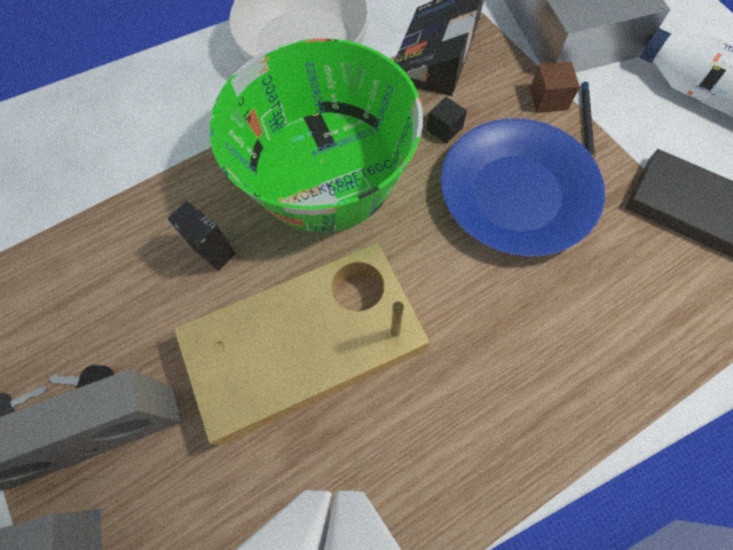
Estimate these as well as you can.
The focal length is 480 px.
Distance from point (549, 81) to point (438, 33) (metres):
0.12 metres
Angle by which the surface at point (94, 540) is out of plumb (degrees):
0°
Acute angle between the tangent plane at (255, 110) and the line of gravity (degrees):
15°
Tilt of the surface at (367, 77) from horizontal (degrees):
75°
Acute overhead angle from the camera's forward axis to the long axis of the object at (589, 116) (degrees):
10°
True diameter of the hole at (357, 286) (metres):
0.04 metres
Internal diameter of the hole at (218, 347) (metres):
0.01 metres
